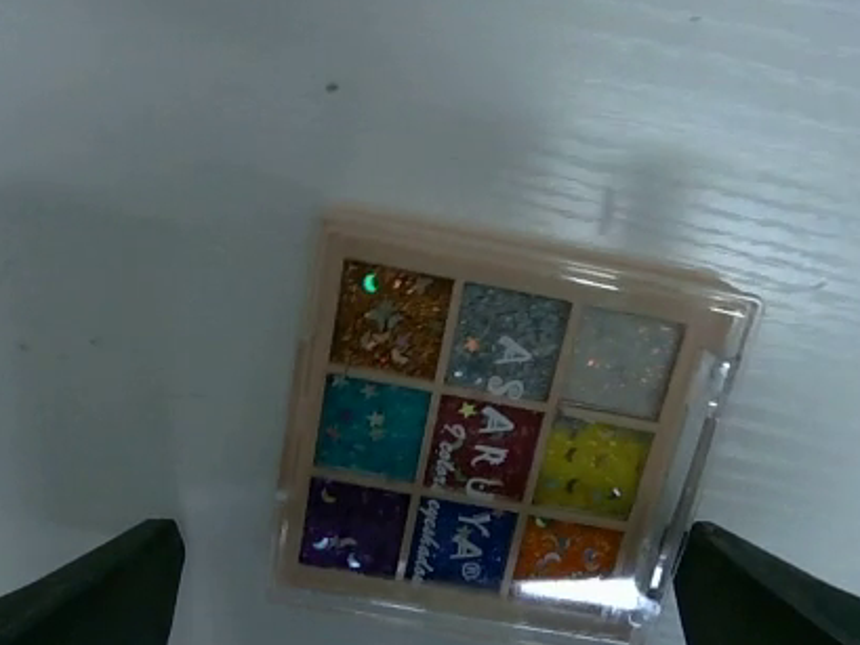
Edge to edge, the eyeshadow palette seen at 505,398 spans 7.3 centimeters.
